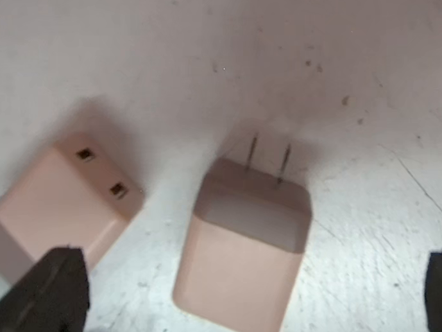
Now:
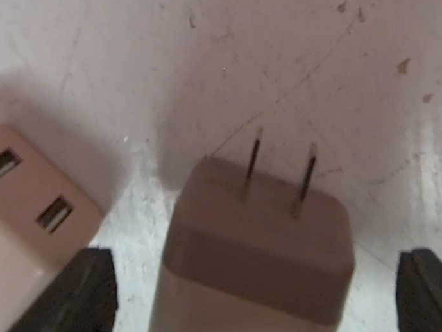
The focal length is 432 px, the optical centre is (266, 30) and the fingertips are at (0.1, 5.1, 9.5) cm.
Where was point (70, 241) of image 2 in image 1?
[129, 207]
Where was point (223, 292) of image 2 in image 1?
[233, 224]
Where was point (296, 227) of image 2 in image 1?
[277, 194]
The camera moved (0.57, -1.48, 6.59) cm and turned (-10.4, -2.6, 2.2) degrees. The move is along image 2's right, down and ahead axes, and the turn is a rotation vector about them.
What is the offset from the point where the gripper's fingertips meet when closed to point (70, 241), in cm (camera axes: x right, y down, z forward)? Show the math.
Match in image 1: (129, 207)
Lens distortion: small
With the camera's turn undone = (129, 207) rotated by (10.4, 2.6, -2.2) degrees = (162, 124)
Disparity in y = 124 - 241 = -117 px
Pixels from centre = 124 - 30 = 94 px
Depth = (focal length · move down - pixels from centre · move ahead) / disparity = (432 · (-1.48) - 94 · 6.59) / (-117) = (-639.36 - 619.46) / (-117) = -1258.82 / (-117) = 10.8 cm
Right of the camera ≈ -4.9 cm
Down from the camera ≈ 4.9 cm
Offset = (right, down, depth) - fingertips = (-4.9, 4.9, 10.8) - (0.1, 5.1, 9.5) = (-5.0, -0.2, 1.3) cm
Between the fingers? maybe
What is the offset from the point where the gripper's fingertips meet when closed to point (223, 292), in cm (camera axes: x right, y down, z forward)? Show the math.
Match in image 1: (233, 224)
Lens distortion: small
With the camera's turn undone = (233, 224) rotated by (10.4, 2.6, -2.2) degrees = (260, 136)
Disparity in y = 136 - 292 = -156 px
Pixels from centre = 136 - 30 = 106 px
Depth = (focal length · move down - pixels from centre · move ahead) / disparity = (432 · (-1.48) - 106 · 6.59) / (-156) = (-639.36 - 698.54) / (-156) = -1337.9 / (-156) = 8.6 cm
Right of the camera ≈ -0.9 cm
Down from the camera ≈ 4.9 cm
Offset = (right, down, depth) - fingertips = (-0.9, 4.9, 8.6) - (0.1, 5.1, 9.5) = (-1.0, -0.2, -0.9) cm
Between the fingers? yes
